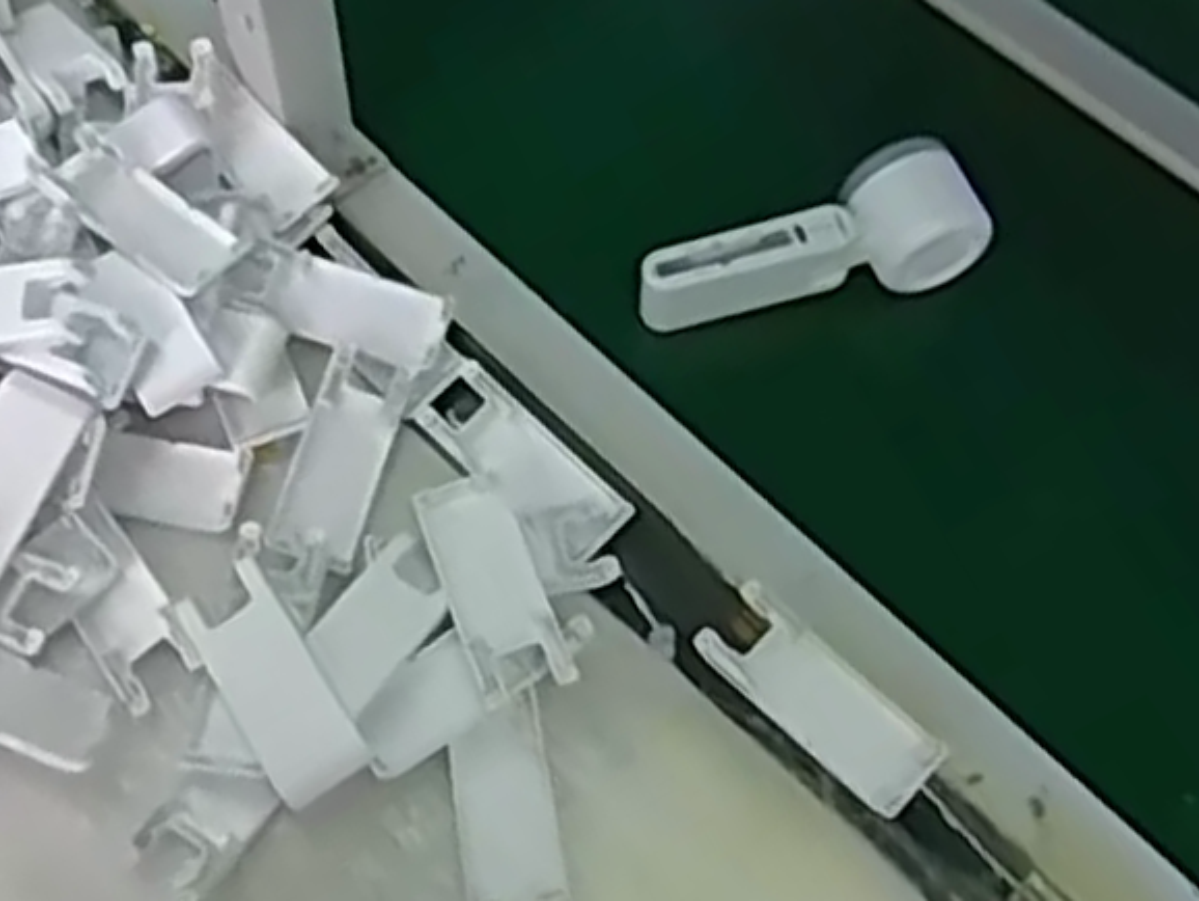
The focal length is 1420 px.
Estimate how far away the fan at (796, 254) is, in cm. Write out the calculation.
Edges: (650, 330), (972, 185)
Physical size ≈ 16.9 cm
Size in pixels = √((972 − 650)² + (330 − 185)²) = 353 px
Depth = focal length × physical size ÷ size in pixels = 1420 × 16.9 ÷ 353 = 68.0 cm
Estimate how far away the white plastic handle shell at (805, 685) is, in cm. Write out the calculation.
Edges: (699, 630), (903, 809)
Physical size ≈ 11.3 cm
Size in pixels = √((903 − 699)² + (809 − 630)²) = 271 px
Depth = focal length × physical size ÷ size in pixels = 1420 × 11.3 ÷ 271 = 59.2 cm
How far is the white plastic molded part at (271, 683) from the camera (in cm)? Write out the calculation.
Edges: (236, 561), (358, 770)
Physical size ≈ 9.8 cm
Size in pixels = √((358 − 236)² + (770 − 561)²) = 242 px
Depth = focal length × physical size ÷ size in pixels = 1420 × 9.8 ÷ 242 = 57.5 cm
